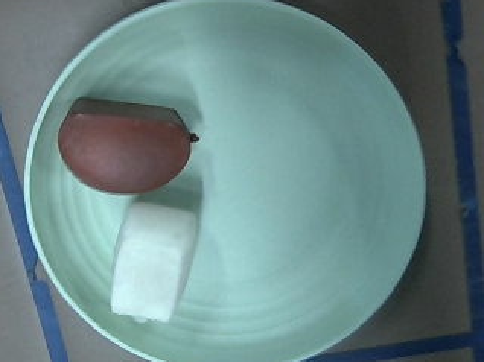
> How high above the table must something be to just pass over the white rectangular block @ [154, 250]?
5.6 cm
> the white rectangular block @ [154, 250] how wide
3.7 cm
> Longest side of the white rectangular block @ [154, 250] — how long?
6.1 cm
